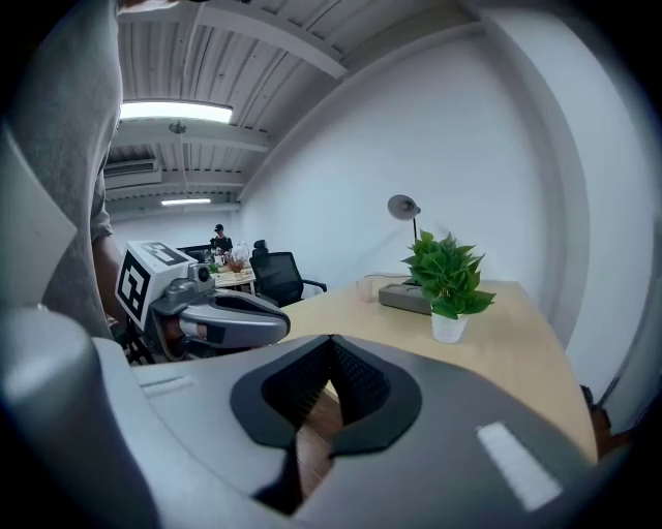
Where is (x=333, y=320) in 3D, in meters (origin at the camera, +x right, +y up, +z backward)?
(0.003, -0.204, -0.522)

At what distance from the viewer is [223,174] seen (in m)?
2.773

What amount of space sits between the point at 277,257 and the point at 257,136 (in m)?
1.969

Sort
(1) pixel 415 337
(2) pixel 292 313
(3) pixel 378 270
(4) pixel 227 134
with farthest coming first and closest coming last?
(4) pixel 227 134 > (3) pixel 378 270 > (2) pixel 292 313 > (1) pixel 415 337

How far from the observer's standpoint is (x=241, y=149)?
2187mm

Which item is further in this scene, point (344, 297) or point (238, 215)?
point (238, 215)

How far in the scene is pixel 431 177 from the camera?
0.781m

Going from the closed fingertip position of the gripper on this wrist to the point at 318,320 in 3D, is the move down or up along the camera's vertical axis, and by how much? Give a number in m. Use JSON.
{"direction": "down", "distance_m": 0.156}

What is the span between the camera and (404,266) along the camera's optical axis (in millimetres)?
1015

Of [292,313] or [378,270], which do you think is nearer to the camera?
[292,313]

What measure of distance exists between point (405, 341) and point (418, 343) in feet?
0.104

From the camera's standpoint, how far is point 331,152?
130.4 cm

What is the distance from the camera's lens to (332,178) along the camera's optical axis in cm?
135.2

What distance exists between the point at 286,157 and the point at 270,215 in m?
0.925

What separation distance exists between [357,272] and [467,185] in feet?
3.251

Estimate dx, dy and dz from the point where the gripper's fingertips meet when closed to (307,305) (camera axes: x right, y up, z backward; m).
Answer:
(-0.106, -0.143, -0.582)

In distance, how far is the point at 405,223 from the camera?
0.965 m

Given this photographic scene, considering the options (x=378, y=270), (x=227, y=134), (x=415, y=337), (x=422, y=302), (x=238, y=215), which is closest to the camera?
(x=415, y=337)

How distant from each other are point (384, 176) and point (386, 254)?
56.9cm

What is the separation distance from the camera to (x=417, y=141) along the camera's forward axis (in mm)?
775

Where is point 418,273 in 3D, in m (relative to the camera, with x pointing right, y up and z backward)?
(0.218, -0.028, -0.368)

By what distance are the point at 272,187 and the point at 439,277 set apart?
100.01 inches

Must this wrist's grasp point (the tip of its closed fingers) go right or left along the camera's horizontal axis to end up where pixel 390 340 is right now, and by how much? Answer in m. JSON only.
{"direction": "right", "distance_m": 0.159}

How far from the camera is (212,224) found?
3658 millimetres

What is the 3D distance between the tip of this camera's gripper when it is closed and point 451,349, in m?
0.364

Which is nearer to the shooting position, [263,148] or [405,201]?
[405,201]

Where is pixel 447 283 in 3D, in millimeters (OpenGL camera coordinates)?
(254, -48, -299)
